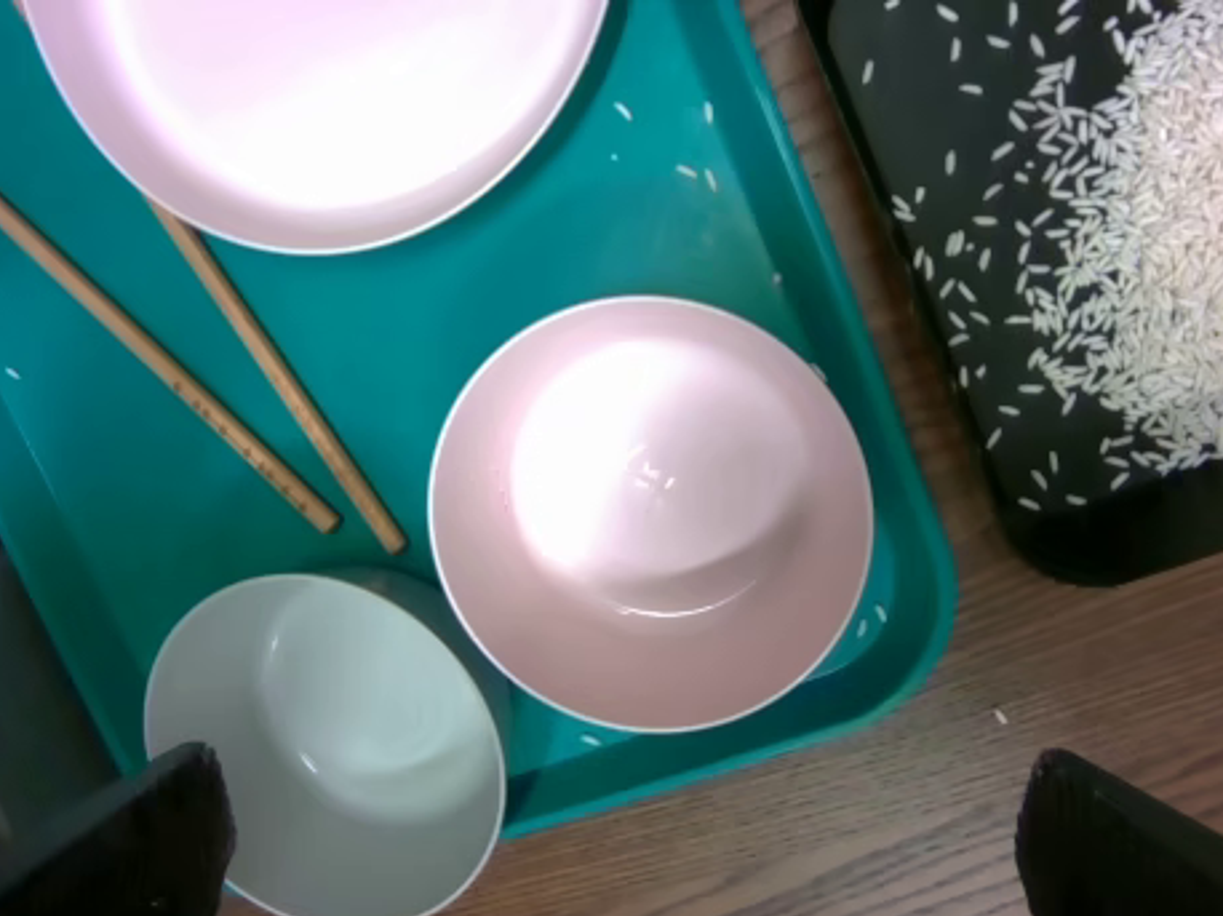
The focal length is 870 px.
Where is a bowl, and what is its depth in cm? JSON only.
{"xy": [647, 506], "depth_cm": 27.8}
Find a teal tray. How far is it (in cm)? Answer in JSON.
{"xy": [137, 519], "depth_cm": 31.7}
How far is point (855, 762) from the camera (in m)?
0.290
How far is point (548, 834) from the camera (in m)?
0.317
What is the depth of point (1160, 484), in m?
0.254
